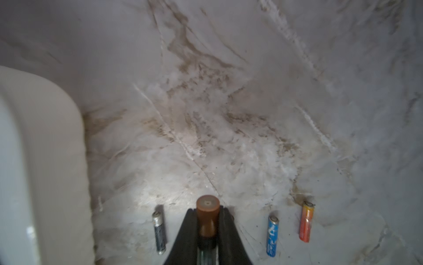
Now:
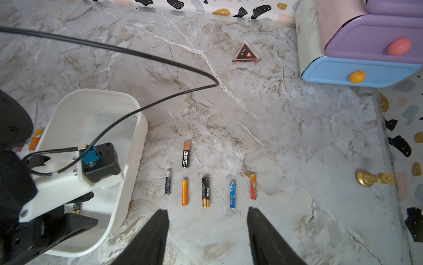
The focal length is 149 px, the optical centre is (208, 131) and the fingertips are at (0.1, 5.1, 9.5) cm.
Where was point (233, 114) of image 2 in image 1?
[286, 85]
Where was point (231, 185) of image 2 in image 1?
[272, 226]
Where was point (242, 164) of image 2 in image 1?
[291, 185]
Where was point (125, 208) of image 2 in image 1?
out of view
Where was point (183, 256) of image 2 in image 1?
out of view
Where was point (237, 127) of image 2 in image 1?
[291, 116]
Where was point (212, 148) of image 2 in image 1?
[239, 162]
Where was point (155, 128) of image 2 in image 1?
[107, 126]
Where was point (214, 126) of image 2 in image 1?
[243, 116]
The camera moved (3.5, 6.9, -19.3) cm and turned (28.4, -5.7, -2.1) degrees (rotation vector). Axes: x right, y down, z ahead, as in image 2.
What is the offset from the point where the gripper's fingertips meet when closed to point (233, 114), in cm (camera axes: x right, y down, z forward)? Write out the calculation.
In image 1: (286, 85)
Lens distortion: small
Without the rotation = (286, 85) rotated by (-28.4, 5.7, 2.1) degrees = (304, 164)
Shift in x = 304 - 233 = 71 px
Pixels from centre = 304 - 208 = 96 px
Depth = (focal length * move right - pixels from centre * move ahead) / shift = (149 * 3.5 - 96 * (-19.3)) / 71 = (521.5 - (-1852.8)) / 71 = 2374.3 / 71 = 33.4 cm
Right of the camera ~ 5.7 cm
Down from the camera ~ -3.6 cm
From the fingertips = (right, down, depth) - fingertips = (5.7, -3.6, 33.4) - (0.1, 5.1, 9.5) = (5.6, -8.7, 23.9) cm
Is that point where the fingertips would close? no
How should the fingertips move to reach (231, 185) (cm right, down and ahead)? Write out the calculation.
In image 1: (272, 226)
Lens distortion: small
Without the rotation = (272, 226) rotated by (-28.4, 5.7, 2.1) degrees = (342, 425)
Shift in y = 425 - 185 = 240 px
Pixels from centre = 425 - 131 = 294 px
Depth = (focal length * move down - pixels from centre * move ahead) / shift = (149 * 6.9 - 294 * (-19.3)) / 240 = (1028.1 - (-5674.2)) / 240 = 6702.3 / 240 = 27.9 cm
Right of the camera ~ 4.3 cm
Down from the camera ~ 9.5 cm
From the fingertips = (right, down, depth) - fingertips = (4.3, 9.5, 27.9) - (0.1, 5.1, 9.5) = (4.2, 4.4, 18.4) cm
Is that point where the fingertips would close? no
